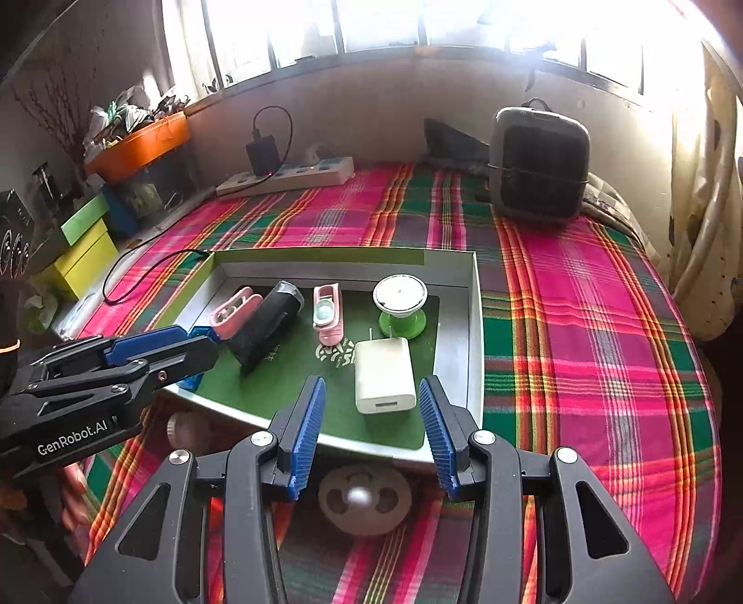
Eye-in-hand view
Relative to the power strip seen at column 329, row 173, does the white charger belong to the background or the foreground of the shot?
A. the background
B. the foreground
B.
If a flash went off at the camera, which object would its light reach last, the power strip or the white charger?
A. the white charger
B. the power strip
B.
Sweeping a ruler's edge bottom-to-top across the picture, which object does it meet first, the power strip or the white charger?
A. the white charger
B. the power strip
A.
